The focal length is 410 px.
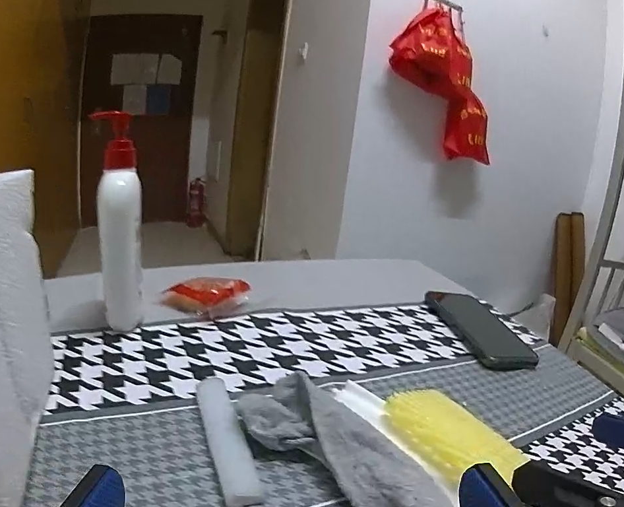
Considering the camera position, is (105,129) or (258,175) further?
(105,129)

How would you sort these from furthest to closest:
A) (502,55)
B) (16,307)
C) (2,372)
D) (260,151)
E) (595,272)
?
(260,151) → (502,55) → (595,272) → (16,307) → (2,372)

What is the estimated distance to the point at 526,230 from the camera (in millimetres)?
1887

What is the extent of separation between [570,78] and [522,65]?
44.1cm

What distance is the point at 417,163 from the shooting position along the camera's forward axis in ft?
4.957

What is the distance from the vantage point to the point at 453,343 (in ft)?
1.337

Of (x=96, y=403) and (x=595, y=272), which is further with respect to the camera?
(x=595, y=272)

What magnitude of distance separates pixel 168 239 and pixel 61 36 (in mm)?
1889

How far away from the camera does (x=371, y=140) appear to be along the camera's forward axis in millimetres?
1405

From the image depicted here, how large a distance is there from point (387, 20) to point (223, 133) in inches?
79.94

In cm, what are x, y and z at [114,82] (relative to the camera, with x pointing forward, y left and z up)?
(317.3, 171.9, 165.5)

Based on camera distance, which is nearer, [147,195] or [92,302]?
[92,302]

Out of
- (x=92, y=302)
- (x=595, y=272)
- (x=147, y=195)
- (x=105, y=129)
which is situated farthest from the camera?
(x=147, y=195)

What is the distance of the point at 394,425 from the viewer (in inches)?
9.47

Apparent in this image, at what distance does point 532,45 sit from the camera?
1554mm

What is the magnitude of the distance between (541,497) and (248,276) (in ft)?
1.409

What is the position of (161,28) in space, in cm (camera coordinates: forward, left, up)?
(318.3, 130.3, 216.9)

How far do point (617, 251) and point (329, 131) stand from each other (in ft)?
5.652

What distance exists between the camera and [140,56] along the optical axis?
319.3 centimetres

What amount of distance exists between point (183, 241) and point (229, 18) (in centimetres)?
199.0

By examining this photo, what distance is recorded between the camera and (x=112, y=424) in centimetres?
22.8

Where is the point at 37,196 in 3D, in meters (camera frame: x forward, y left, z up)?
(1.853, 1.473, 0.400)

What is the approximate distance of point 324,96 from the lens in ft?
5.155
